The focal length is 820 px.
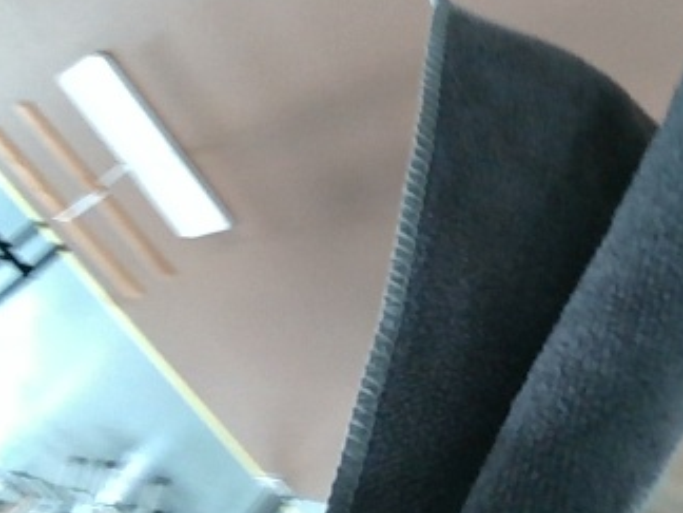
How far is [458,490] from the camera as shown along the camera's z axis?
172 mm

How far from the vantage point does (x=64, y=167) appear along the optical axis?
3.849ft

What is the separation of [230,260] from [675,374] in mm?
943

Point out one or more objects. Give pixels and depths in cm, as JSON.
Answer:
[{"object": "towel", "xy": [610, 309], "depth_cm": 15.5}]

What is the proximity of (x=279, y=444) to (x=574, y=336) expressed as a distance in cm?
129.9

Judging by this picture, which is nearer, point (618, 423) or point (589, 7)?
point (618, 423)

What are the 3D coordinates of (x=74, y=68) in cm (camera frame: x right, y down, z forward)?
(-30.7, -21.7, 97.9)

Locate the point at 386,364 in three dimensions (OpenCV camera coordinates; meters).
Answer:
(0.010, 0.024, 0.179)

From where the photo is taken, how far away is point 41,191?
4.142 feet

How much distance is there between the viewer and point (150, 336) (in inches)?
56.02

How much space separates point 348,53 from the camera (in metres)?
0.706

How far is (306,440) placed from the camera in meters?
1.325

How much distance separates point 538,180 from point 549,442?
0.069m

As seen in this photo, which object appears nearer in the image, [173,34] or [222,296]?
[173,34]

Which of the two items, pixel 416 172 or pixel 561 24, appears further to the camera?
pixel 561 24

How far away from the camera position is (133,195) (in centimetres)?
110.7

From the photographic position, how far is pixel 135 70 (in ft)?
2.991

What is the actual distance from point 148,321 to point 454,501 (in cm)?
126.0
